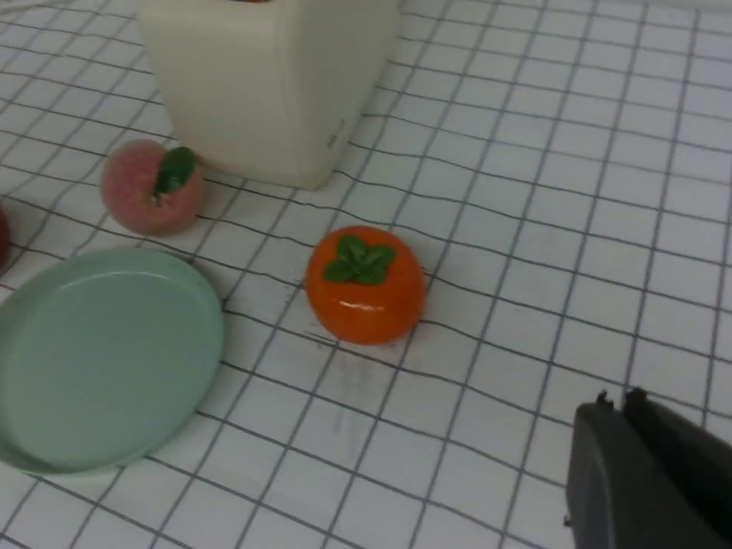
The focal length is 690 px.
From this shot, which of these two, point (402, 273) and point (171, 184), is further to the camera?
point (171, 184)

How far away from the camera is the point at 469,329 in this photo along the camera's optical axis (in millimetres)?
509

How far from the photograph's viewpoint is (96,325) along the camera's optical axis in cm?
52.3

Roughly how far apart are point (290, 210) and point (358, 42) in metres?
0.153

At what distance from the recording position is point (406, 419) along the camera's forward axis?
46.9 centimetres

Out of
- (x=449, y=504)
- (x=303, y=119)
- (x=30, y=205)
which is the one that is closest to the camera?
(x=449, y=504)

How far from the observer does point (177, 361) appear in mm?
501

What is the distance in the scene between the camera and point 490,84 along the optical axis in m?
0.682

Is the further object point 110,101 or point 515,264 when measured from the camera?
point 110,101

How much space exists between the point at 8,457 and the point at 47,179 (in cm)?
29.6

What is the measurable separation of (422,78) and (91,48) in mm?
383

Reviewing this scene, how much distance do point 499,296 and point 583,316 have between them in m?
0.062

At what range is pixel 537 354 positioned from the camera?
1.610 ft

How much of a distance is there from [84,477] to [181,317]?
0.131 m

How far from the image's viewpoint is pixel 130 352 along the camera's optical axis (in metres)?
0.509

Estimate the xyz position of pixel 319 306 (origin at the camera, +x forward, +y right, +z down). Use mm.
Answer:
(478, -33, 23)

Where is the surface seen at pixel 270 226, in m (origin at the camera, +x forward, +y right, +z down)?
(0.595, -0.083, -0.042)

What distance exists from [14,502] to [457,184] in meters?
0.416

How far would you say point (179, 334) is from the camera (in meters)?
0.514

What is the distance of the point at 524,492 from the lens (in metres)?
0.431

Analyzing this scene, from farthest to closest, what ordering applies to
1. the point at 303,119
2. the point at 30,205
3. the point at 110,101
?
the point at 110,101 > the point at 30,205 > the point at 303,119

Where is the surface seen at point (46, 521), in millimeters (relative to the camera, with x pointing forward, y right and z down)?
(446, -209, 161)
